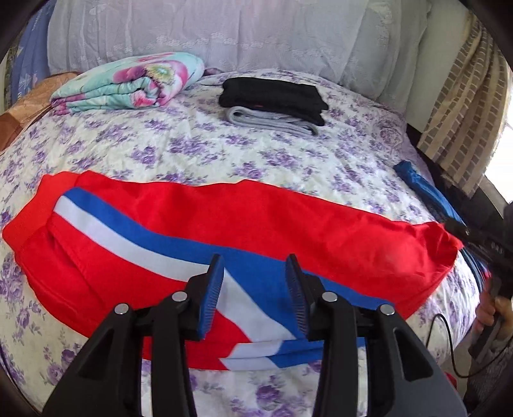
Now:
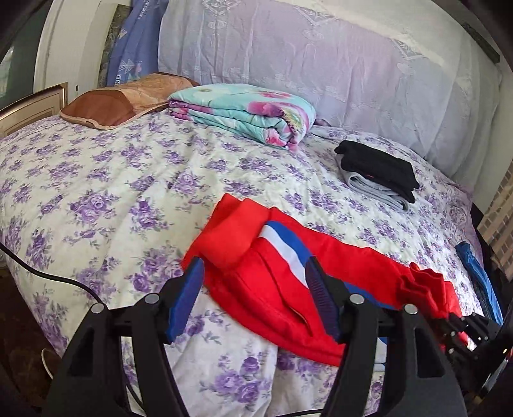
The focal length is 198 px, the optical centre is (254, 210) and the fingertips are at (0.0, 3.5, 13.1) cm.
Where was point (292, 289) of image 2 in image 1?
[94, 264]
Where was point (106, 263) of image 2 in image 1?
out of view
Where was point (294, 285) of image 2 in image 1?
[95, 259]
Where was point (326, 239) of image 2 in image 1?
[155, 189]
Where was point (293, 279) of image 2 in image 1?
[95, 252]
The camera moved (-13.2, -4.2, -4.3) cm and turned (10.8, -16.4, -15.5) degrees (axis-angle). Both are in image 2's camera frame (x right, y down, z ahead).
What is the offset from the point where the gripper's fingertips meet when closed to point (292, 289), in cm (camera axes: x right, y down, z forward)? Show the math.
In image 1: (94, 264)
Lens distortion: too large to triangulate
Depth: about 17.9 cm
Right of the camera: about 3.8 cm
Down from the camera: about 7.6 cm
From the fingertips = (right, down, depth) - fingertips = (3.8, 7.6, 17.9) - (0.0, 3.5, 13.1) = (3.8, 4.1, 4.8) cm
Would the fingertips close on that exact spot? no
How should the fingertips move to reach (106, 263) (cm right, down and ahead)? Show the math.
In image 1: out of view, so can't triangulate
Depth: about 14.3 cm
Right of the camera: about -13.8 cm
Down from the camera: about 4.9 cm
From the fingertips = (right, down, depth) - fingertips = (-13.8, 4.9, 14.3) - (0.0, 3.5, 13.1) = (-13.8, 1.4, 1.2) cm
Would the fingertips close on that exact spot? no
